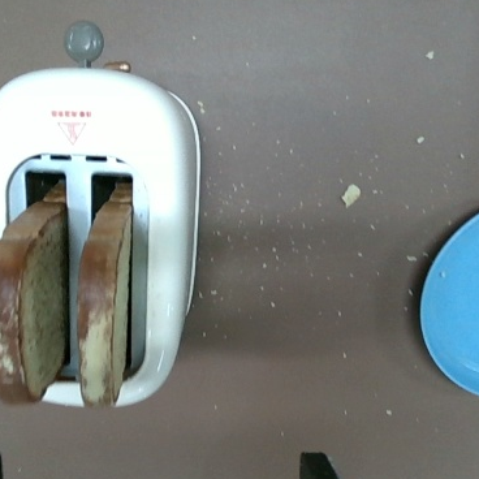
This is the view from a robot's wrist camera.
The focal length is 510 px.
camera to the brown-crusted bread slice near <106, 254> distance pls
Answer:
About 250 mm
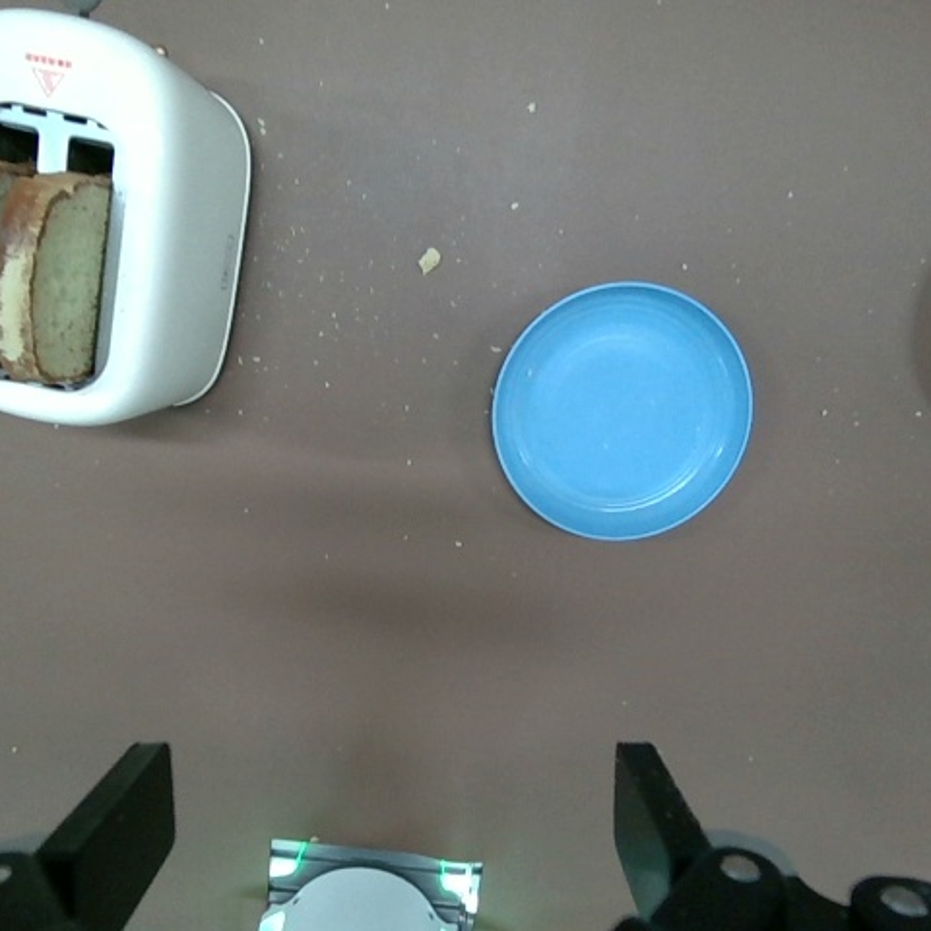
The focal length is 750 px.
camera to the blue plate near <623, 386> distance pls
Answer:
About 588 mm
